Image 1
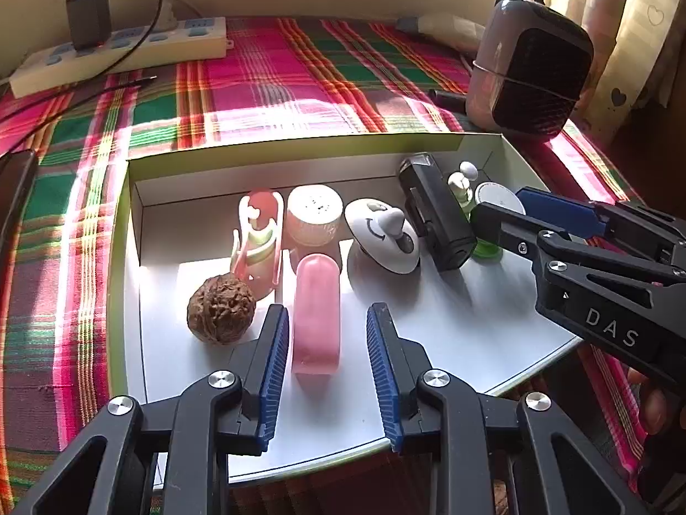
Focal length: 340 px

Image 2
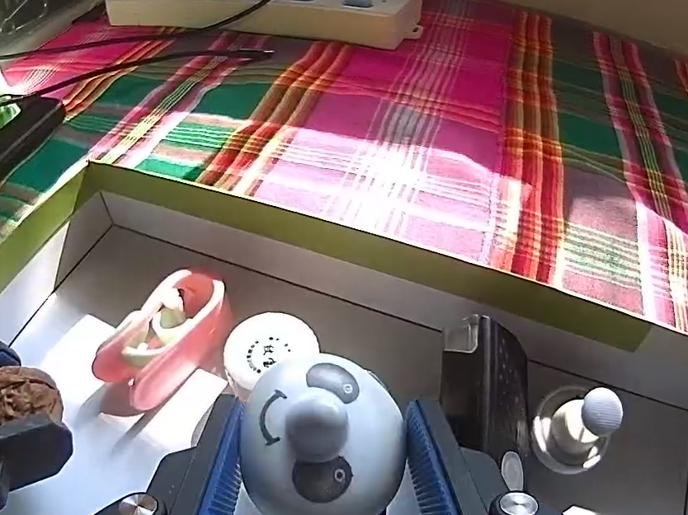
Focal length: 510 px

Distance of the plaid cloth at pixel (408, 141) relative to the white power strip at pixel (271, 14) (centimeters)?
16.2 cm
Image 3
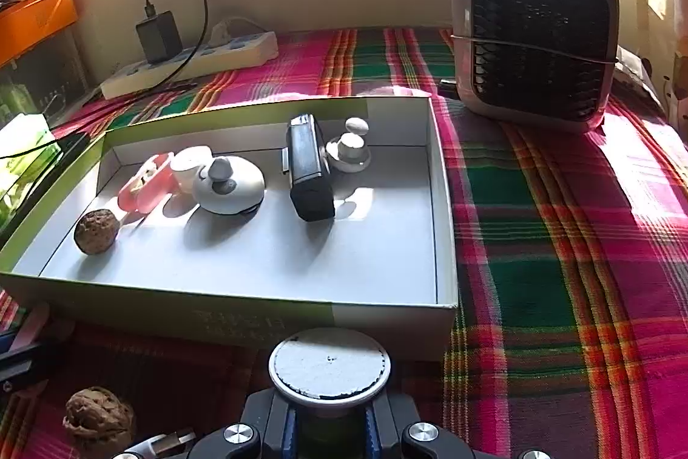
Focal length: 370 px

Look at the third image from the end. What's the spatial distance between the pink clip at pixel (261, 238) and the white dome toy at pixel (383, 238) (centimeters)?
5.6 cm
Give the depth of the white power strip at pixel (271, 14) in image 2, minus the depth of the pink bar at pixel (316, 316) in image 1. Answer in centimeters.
19.0 cm
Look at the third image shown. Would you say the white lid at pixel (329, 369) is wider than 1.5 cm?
yes
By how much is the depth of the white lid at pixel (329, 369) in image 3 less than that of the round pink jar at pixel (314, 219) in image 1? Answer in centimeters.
6.1 cm
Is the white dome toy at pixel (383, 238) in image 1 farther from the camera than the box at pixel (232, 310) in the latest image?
yes
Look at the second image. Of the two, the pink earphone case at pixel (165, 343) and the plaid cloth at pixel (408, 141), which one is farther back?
the plaid cloth
